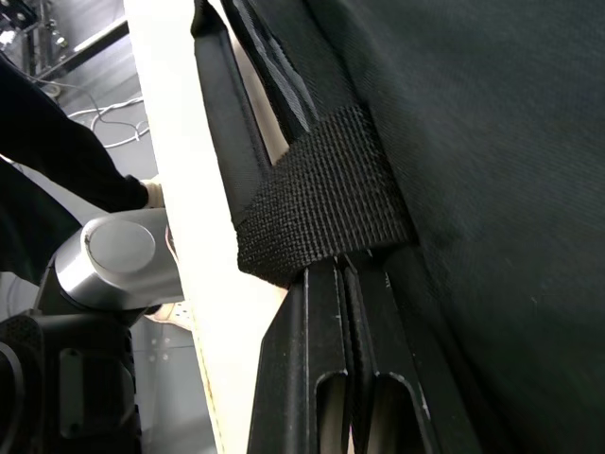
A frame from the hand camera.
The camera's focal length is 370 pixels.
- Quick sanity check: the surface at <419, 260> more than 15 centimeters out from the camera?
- no
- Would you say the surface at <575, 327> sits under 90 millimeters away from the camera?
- yes
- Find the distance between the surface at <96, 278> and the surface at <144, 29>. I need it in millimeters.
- approx. 180 millimeters
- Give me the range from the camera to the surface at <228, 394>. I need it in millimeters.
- approx. 143 millimeters
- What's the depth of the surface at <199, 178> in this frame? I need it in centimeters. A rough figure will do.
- approx. 18 centimeters
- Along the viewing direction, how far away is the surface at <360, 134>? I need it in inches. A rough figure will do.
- approx. 3 inches
